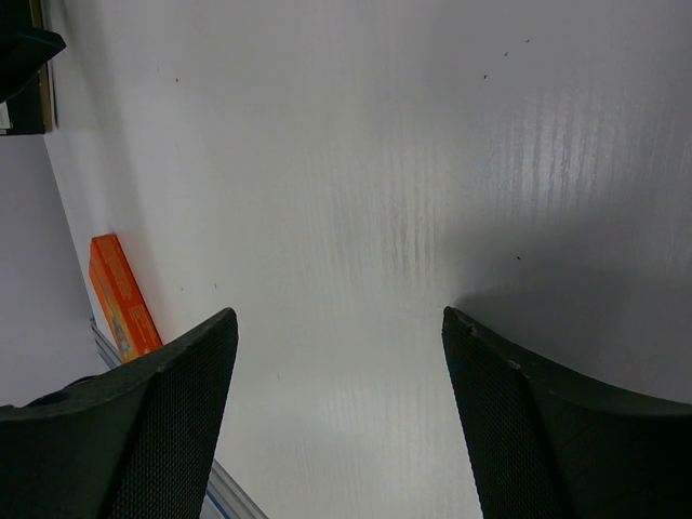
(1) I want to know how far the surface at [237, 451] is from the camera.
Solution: Estimated at 36.5cm.
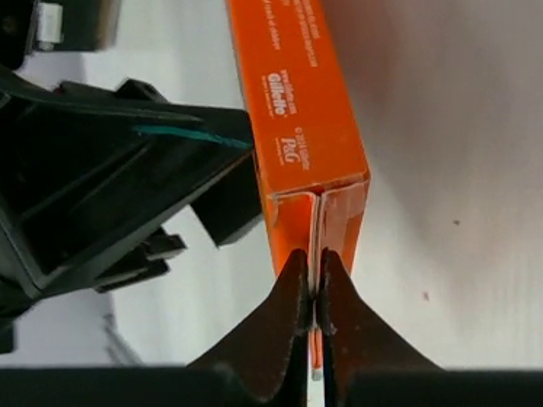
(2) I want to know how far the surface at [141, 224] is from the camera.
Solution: Estimated at 18.0cm.
